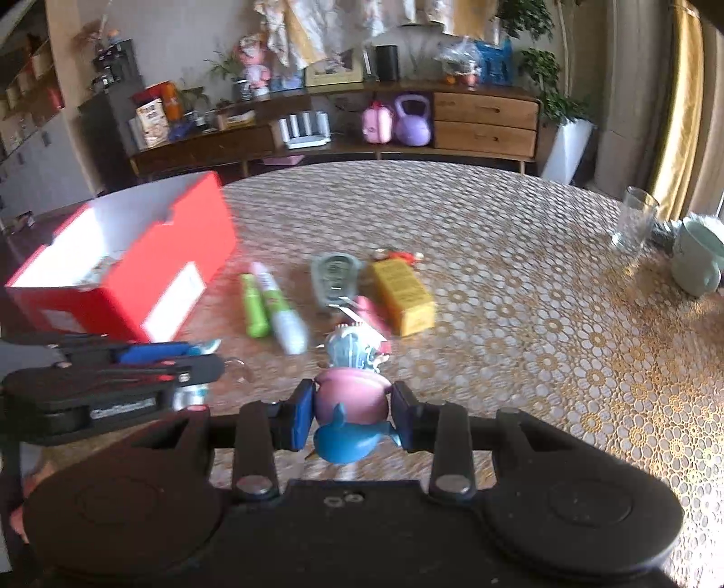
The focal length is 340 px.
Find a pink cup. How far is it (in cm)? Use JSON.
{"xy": [358, 388], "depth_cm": 12.5}
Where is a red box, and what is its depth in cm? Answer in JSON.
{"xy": [169, 233], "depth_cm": 29.3}
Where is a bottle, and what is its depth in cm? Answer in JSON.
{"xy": [288, 325], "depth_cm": 28.8}
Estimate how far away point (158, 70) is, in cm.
164.5
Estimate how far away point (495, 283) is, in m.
0.32
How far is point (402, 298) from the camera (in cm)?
27.5
